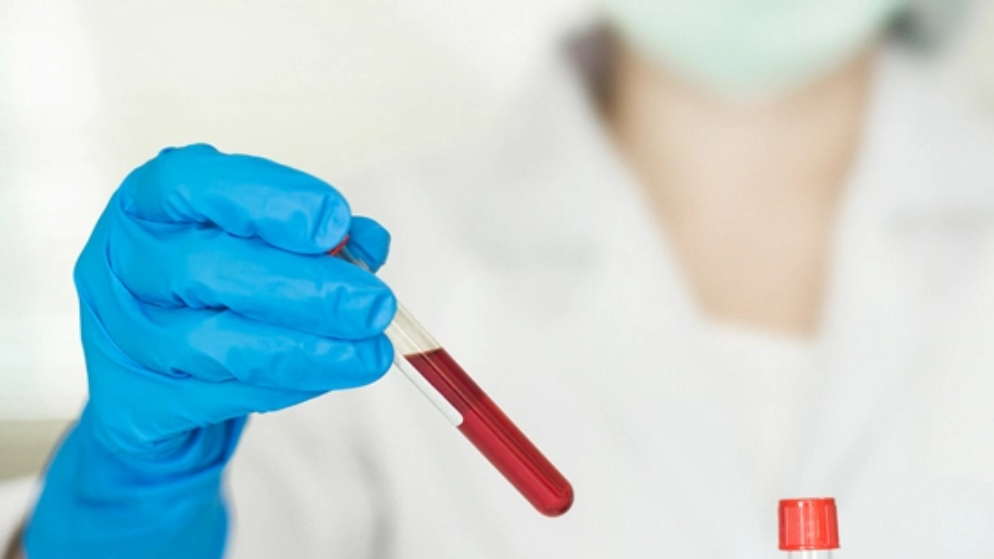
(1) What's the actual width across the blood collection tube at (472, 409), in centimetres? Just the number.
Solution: 1.2
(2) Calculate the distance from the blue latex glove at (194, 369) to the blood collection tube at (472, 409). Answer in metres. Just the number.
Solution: 0.093
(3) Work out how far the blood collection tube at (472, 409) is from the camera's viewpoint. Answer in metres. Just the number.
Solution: 0.555
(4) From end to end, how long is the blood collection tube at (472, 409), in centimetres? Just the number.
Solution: 9.9
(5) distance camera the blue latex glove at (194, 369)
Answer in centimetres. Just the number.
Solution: 58.9
